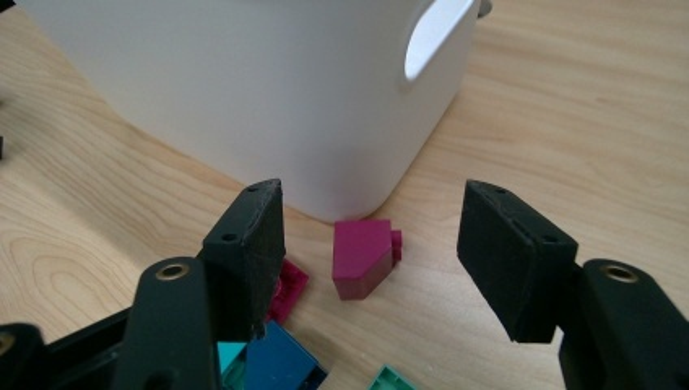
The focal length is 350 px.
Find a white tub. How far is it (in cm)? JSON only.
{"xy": [260, 90], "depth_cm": 12.9}
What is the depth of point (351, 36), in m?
0.107
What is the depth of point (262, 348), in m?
0.152
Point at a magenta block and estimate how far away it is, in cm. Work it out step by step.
Position in the image: (364, 259)
Edges: (366, 220), (366, 296)
Size in pixels = 296 − 220 = 76 px
Actual size ≈ 4.0 cm
Distance = focal length × actual size ÷ size in pixels = 350 × 4.0 ÷ 76 = 18.4 cm
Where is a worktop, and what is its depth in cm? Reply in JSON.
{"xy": [569, 98], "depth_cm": 25.3}
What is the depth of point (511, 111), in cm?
25.3
